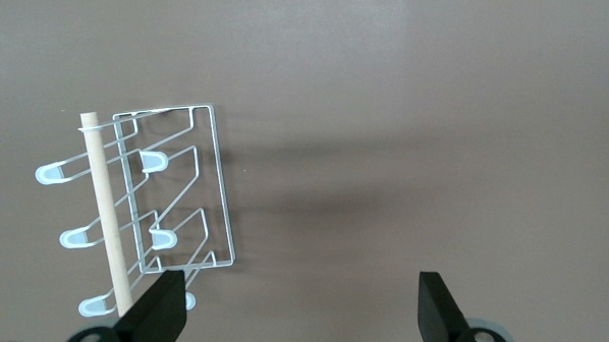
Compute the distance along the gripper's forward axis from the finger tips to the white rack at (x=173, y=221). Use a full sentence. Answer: Along the tool axis, the white rack at (x=173, y=221) sits beyond the tool tip by 15 in.
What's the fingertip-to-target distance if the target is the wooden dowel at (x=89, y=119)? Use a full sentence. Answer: From the end effector fingertips to the wooden dowel at (x=89, y=119) it is 12 in.
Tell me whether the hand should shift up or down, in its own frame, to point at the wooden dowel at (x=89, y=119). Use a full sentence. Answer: In the tool frame, the vertical direction toward the wooden dowel at (x=89, y=119) is up.
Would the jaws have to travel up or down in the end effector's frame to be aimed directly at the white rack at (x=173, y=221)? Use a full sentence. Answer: For pointing at the white rack at (x=173, y=221), the required vertical shift in the end effector's frame is down.
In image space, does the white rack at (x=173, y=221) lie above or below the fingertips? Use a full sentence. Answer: The white rack at (x=173, y=221) appears above the fingertips in the image.
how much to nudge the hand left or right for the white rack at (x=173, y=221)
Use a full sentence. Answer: To be in line with the white rack at (x=173, y=221), the fingertips should slide 8 in to the left.
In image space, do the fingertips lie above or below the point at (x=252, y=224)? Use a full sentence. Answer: In the shot, the fingertips are below the point at (x=252, y=224).
